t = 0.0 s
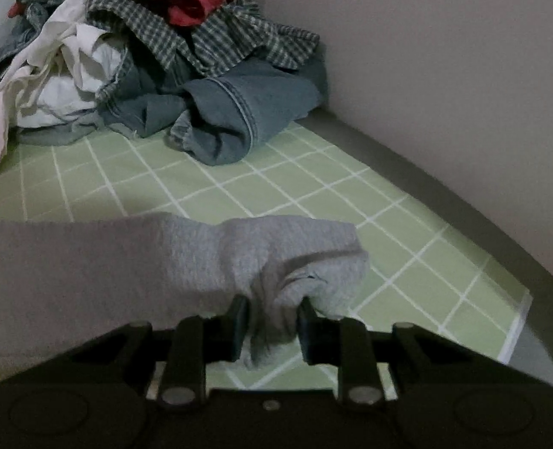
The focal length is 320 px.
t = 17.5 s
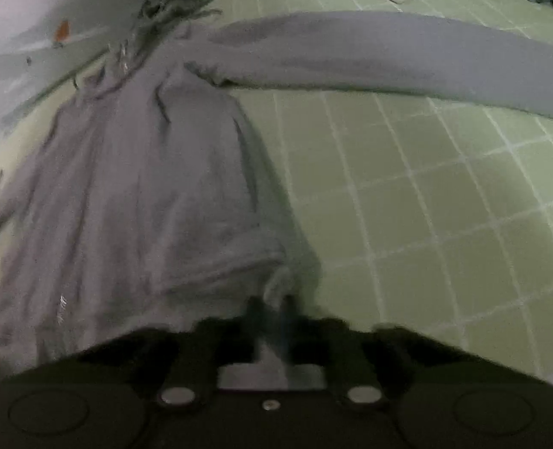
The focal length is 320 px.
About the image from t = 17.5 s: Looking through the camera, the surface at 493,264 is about 14.4 centimeters away.
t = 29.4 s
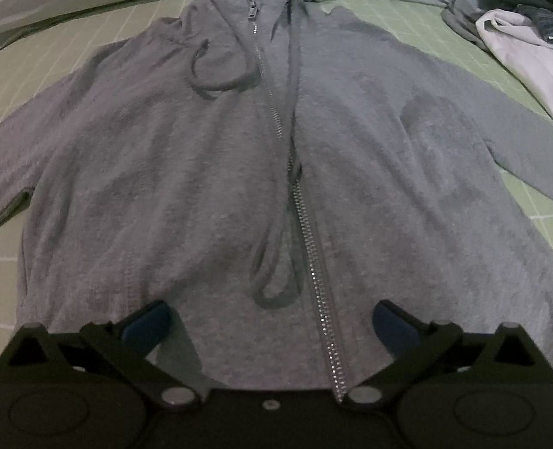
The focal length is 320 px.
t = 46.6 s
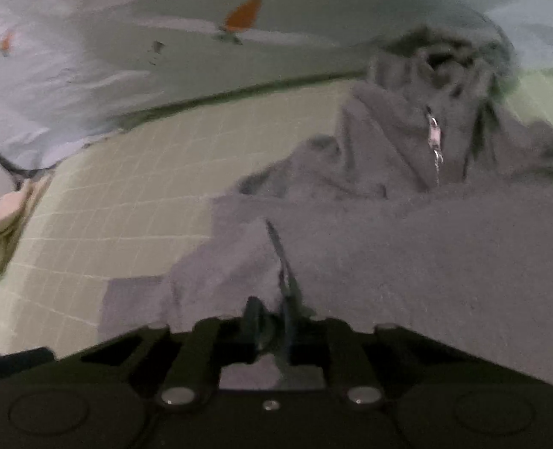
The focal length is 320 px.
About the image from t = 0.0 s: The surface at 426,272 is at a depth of 20.5 centimeters.
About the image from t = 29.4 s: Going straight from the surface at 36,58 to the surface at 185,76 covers 28.3 centimeters.
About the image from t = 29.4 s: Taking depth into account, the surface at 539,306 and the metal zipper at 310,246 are 15.3 centimeters apart.
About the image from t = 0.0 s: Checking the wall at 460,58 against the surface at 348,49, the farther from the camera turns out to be the surface at 348,49.
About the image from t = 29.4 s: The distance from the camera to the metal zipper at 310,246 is 16.8 centimeters.
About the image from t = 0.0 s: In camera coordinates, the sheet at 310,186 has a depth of 26.1 centimeters.
